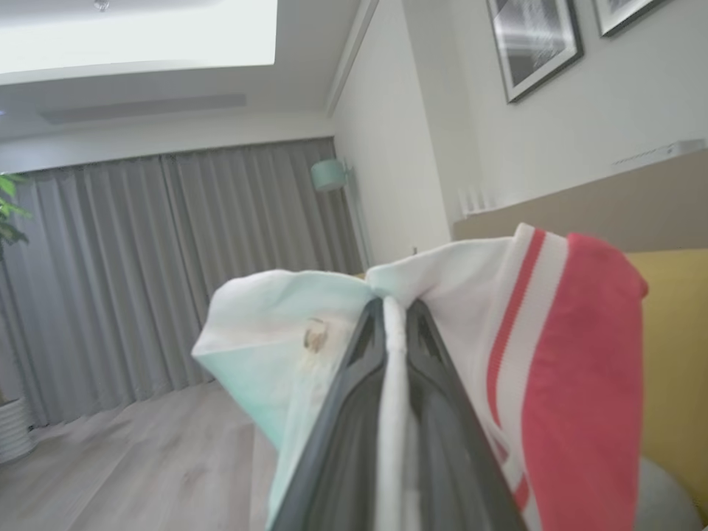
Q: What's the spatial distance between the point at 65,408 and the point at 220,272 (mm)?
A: It comes to 1638 millimeters.
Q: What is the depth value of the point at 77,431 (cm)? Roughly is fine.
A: Maybe 273 centimeters.
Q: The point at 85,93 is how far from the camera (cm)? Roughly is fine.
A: Depth: 286 centimeters.
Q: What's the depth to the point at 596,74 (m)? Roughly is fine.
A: 1.17 meters, roughly.
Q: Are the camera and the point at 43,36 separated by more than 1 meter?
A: yes
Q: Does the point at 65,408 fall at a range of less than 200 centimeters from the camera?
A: no
